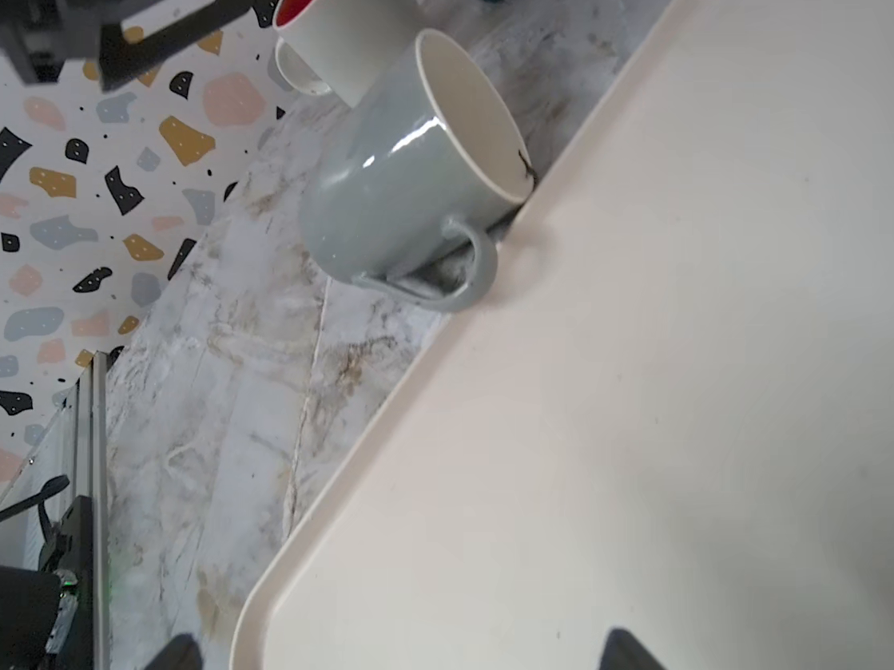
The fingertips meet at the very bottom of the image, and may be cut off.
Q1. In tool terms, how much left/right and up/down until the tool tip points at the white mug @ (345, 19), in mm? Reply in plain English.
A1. Go 39 mm to the left and 113 mm up.

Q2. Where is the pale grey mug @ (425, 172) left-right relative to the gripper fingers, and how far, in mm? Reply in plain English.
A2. That's 8 mm to the right.

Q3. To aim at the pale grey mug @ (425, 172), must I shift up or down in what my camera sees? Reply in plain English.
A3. The gripper should go up.

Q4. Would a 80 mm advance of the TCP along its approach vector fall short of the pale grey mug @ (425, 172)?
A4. yes

